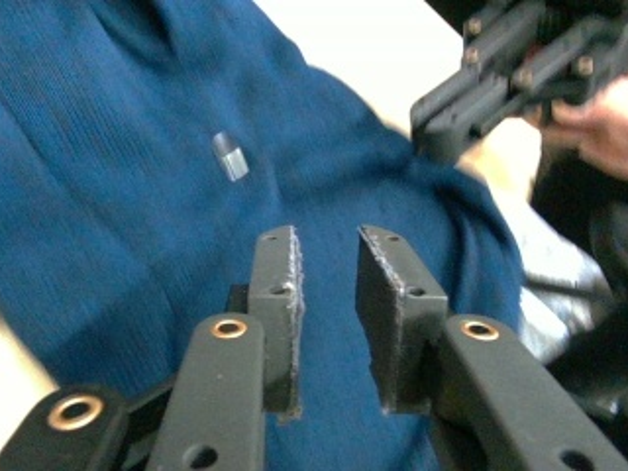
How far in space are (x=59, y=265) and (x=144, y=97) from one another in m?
0.098

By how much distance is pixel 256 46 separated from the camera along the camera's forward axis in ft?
0.753

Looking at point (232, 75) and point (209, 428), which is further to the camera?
point (232, 75)

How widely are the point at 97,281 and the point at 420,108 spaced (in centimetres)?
14.9

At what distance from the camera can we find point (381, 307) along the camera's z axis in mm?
85

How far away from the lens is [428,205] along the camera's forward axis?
0.255 metres

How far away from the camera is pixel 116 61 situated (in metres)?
0.182

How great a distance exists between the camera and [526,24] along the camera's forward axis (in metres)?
0.205

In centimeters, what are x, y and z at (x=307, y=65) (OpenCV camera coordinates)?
(-0.4, -10.0, 25.0)

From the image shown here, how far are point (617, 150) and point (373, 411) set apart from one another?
0.207m

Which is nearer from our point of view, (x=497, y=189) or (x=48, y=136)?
(x=48, y=136)

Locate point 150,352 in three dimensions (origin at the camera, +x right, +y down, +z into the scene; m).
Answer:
(-0.047, 0.033, 0.119)

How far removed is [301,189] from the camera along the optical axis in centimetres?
21.0

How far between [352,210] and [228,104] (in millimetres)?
82

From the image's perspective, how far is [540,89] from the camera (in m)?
0.187

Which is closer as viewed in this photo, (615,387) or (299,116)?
(299,116)

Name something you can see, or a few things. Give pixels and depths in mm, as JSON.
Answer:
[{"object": "small silvery tag", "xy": [230, 156], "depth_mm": 194}]

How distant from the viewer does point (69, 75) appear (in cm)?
16.4
